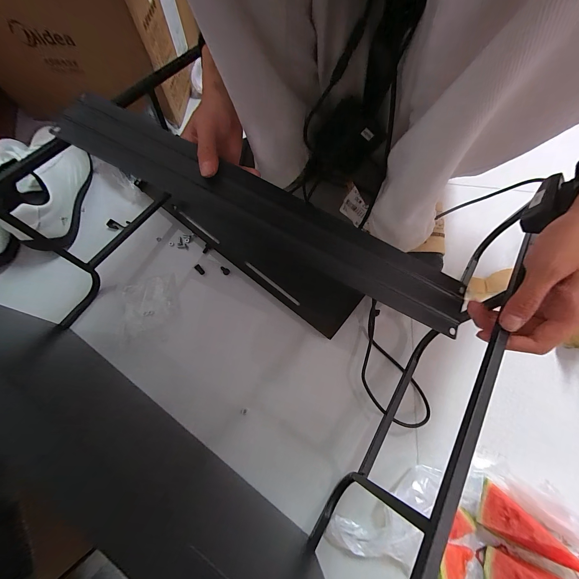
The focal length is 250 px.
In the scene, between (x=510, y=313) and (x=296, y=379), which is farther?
(x=296, y=379)

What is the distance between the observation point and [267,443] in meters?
0.373

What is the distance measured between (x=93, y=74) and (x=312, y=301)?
60.0 centimetres

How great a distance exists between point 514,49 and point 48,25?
0.682 m

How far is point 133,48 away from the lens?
547mm

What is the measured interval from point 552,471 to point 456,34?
0.557 meters

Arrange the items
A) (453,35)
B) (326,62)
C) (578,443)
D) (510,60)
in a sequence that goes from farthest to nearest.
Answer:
(578,443) → (326,62) → (453,35) → (510,60)

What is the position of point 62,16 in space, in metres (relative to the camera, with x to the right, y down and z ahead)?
(-0.394, -0.475, 0.440)

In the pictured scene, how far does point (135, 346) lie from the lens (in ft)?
1.361

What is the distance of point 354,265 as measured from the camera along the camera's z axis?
0.277 m

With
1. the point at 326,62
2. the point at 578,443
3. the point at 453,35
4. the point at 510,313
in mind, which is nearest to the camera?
the point at 453,35

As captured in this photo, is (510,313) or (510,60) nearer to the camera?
(510,60)

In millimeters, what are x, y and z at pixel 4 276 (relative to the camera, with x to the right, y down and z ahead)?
(-508, -23, 451)

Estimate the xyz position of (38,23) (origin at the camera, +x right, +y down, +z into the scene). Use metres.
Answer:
(-0.415, -0.440, 0.419)

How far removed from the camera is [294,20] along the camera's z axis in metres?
0.231

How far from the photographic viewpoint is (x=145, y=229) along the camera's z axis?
464 mm

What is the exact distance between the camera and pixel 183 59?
1.208ft

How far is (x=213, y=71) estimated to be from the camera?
1.015 feet

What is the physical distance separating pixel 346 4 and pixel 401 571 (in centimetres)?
65.0

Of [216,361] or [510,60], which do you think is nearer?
[510,60]

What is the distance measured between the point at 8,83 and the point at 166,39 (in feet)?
1.144

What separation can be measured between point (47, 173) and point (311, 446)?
0.622 m

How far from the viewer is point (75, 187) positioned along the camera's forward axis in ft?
1.592
